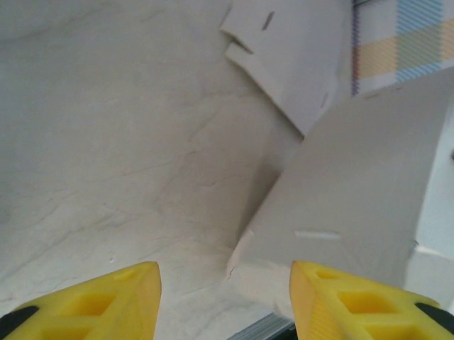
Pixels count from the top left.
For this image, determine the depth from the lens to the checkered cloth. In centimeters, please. roughly 68.3 cm
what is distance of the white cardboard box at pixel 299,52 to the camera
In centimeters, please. roughly 50.0 cm
